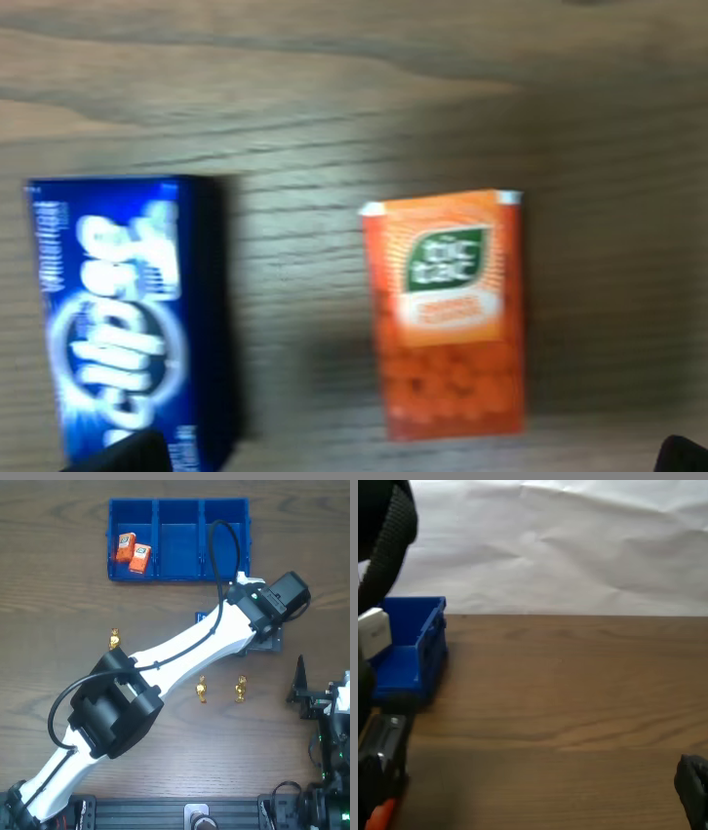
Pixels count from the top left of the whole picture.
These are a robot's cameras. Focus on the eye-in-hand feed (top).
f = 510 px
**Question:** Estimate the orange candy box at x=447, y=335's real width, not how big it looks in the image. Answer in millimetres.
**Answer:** approximately 38 millimetres

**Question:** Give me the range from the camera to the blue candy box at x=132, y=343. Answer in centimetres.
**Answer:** approximately 12.0 centimetres

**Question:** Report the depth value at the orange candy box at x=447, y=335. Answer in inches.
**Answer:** approximately 5.1 inches

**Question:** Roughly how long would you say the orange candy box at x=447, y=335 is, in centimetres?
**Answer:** approximately 6.4 centimetres

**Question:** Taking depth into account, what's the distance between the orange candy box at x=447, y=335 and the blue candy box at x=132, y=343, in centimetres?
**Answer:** approximately 7.6 centimetres

